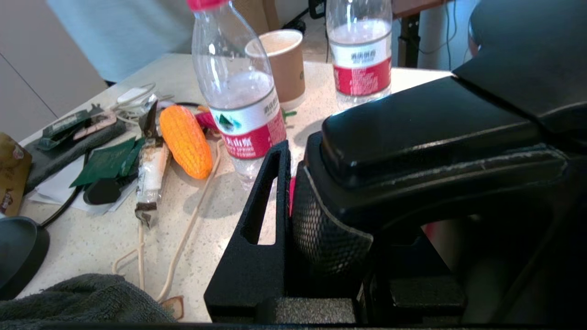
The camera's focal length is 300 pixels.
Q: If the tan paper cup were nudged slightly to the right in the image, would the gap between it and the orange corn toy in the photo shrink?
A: no
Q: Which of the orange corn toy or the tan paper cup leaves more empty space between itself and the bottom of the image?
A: the tan paper cup
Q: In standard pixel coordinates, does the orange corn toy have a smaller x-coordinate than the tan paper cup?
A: yes
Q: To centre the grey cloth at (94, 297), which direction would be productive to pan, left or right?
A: left
